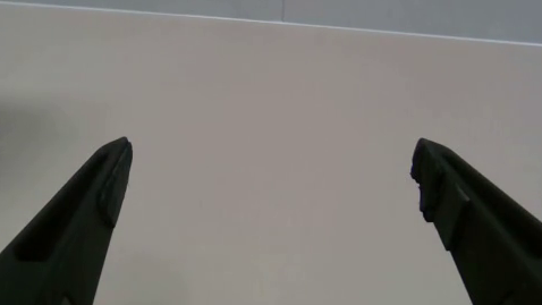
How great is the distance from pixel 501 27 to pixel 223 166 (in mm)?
547

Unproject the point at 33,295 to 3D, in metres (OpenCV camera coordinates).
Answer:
(-0.043, 0.026, 0.063)

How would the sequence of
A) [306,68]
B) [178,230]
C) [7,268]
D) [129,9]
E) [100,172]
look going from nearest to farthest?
[7,268]
[100,172]
[178,230]
[306,68]
[129,9]

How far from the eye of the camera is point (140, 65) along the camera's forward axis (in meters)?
0.550

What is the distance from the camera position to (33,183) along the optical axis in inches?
14.78

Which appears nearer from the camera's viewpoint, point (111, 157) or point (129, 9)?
point (111, 157)

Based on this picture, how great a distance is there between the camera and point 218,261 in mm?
315

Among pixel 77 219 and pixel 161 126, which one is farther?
pixel 161 126

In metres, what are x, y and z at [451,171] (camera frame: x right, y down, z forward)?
(0.051, 0.006, 0.107)

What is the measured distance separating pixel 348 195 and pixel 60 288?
32.5 centimetres

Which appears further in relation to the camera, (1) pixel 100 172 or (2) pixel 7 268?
(1) pixel 100 172

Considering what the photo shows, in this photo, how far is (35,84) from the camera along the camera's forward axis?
512mm

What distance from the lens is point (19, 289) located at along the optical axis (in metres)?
0.063

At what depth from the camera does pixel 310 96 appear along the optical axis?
0.493m

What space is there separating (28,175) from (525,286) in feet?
1.448

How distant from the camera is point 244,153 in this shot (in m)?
0.412

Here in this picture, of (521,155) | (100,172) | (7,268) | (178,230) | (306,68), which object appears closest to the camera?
(7,268)

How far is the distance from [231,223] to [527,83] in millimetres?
464

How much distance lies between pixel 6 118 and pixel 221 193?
318 mm

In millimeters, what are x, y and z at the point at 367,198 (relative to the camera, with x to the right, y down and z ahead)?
(95, 47, 370)

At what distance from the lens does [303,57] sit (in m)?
0.568

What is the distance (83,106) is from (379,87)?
0.398 m

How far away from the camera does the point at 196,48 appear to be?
1.926 ft
